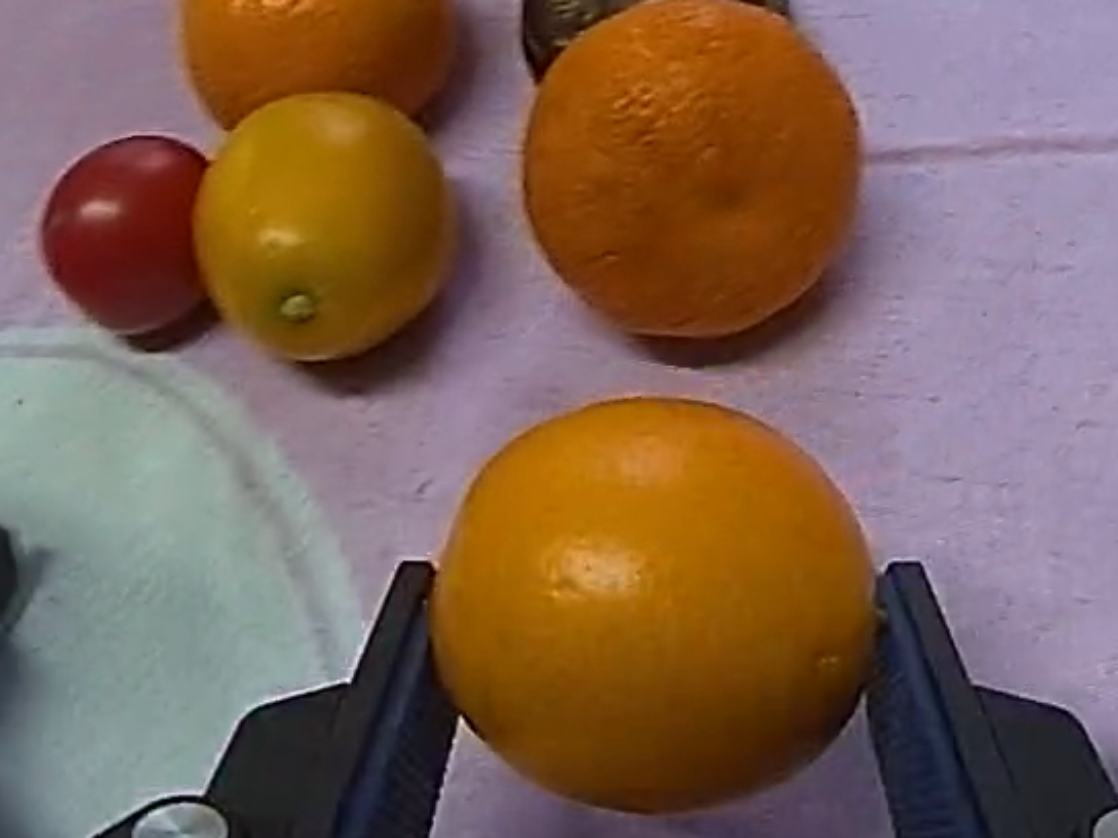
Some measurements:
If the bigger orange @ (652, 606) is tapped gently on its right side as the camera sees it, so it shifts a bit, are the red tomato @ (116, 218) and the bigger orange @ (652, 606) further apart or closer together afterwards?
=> Closer together
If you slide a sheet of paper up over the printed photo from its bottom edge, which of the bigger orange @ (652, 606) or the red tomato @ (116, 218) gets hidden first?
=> The bigger orange
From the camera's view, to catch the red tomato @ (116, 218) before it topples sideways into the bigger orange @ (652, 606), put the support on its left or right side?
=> Right
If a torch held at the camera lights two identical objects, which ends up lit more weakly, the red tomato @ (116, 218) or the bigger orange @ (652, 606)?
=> The red tomato
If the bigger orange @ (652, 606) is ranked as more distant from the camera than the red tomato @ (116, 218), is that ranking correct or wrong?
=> Wrong
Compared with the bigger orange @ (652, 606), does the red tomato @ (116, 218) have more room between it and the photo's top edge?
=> No
